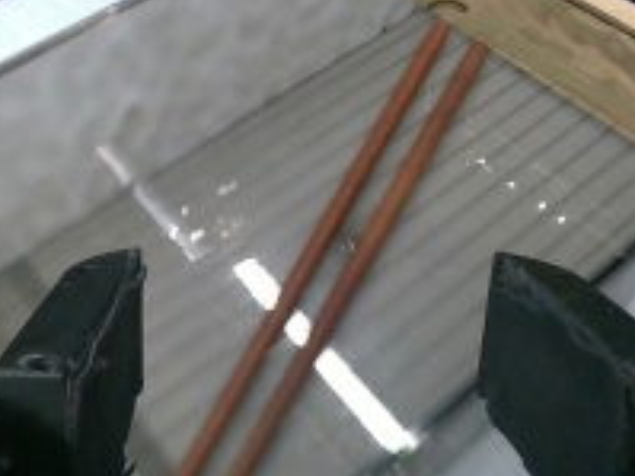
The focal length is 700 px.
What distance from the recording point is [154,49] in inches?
9.04

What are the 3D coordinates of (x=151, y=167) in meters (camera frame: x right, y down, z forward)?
(-0.065, -0.027, 0.264)

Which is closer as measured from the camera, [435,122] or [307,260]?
[307,260]

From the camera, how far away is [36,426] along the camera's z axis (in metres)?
0.066

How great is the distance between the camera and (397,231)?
9.89 inches

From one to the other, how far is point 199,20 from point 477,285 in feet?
0.426

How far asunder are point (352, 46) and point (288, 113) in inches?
1.82

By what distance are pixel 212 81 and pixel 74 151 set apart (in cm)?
5.8

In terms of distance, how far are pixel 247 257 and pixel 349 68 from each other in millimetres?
102

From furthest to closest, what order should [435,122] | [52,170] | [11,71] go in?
1. [435,122]
2. [52,170]
3. [11,71]

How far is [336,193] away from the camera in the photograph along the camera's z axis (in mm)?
256

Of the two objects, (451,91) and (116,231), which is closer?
(116,231)

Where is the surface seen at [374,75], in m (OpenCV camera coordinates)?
(0.023, -0.068, 0.296)

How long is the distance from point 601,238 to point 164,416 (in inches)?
6.29

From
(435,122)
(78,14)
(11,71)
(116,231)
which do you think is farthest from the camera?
(78,14)

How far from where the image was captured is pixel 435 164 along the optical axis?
268 millimetres

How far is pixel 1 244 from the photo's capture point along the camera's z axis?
0.777ft

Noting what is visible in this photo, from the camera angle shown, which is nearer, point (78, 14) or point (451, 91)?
point (451, 91)

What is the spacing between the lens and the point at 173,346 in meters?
0.226

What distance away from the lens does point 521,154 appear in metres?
0.271

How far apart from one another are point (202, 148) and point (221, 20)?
5.3cm

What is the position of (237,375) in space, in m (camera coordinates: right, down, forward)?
(-0.026, 0.043, 0.217)

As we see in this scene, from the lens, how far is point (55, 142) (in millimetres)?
225
